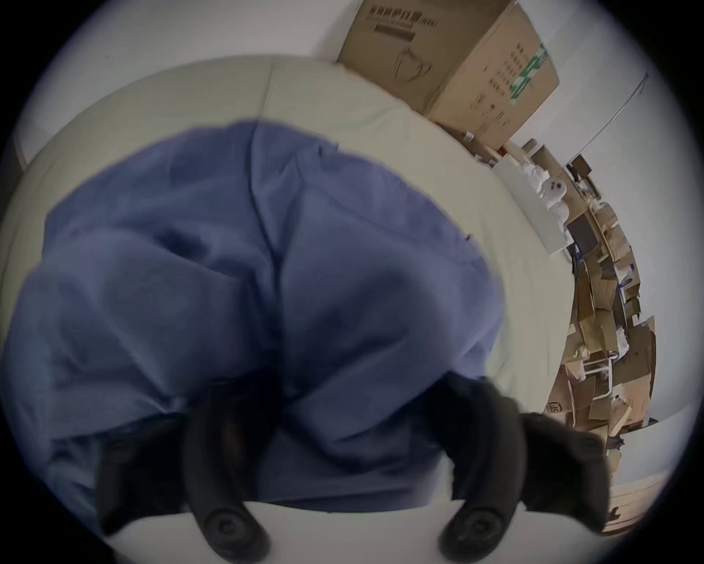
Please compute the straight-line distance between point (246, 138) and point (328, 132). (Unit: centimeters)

Approximately 10.3 cm

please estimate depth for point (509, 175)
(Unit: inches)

Approximately 15.4 in

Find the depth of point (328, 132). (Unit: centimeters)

Approximately 21.1 cm

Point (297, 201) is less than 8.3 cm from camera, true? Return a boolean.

False

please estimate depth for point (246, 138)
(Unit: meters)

Approximately 0.154 m

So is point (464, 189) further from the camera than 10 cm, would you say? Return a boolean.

True

